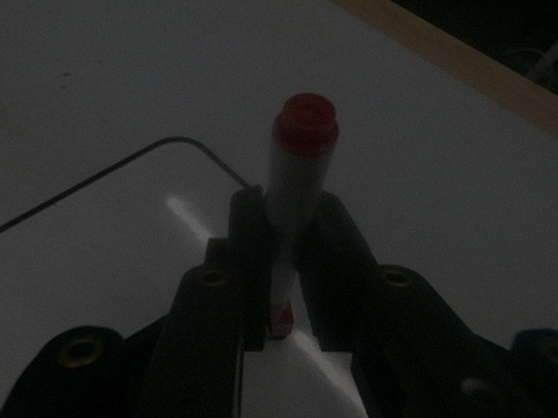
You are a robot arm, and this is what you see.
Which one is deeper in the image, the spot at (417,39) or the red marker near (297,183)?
It's the spot at (417,39).

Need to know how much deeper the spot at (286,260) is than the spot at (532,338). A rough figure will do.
Just about 34mm.

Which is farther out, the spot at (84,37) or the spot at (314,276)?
The spot at (84,37) is deeper.

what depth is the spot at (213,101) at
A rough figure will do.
Close to 235mm.

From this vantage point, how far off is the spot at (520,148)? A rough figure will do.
It's 268mm away.

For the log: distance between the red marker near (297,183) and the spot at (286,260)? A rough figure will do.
About 26mm, straight-line.

